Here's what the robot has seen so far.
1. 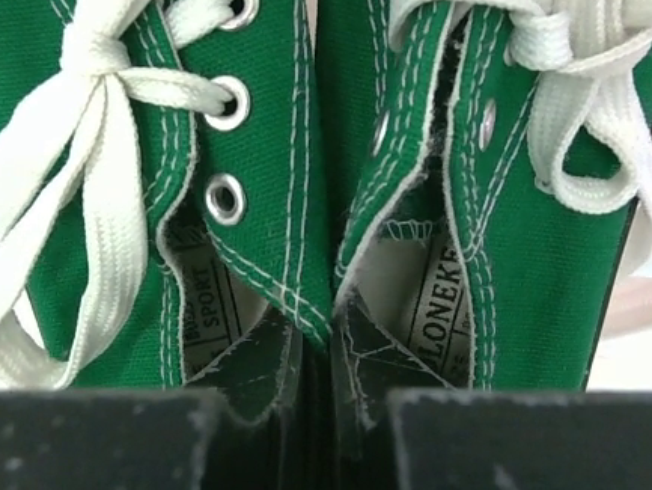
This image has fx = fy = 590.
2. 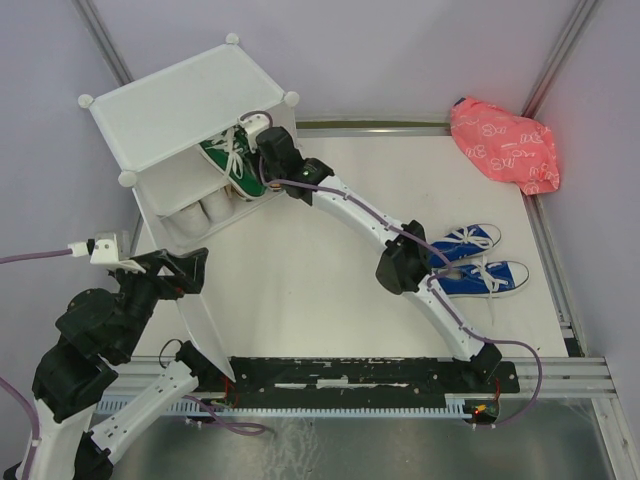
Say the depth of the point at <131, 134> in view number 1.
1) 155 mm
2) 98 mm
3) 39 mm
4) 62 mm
2
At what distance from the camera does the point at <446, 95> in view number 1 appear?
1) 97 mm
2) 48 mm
1
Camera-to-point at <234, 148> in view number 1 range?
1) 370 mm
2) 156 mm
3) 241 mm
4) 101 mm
4
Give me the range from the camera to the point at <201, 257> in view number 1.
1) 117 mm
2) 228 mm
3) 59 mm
1
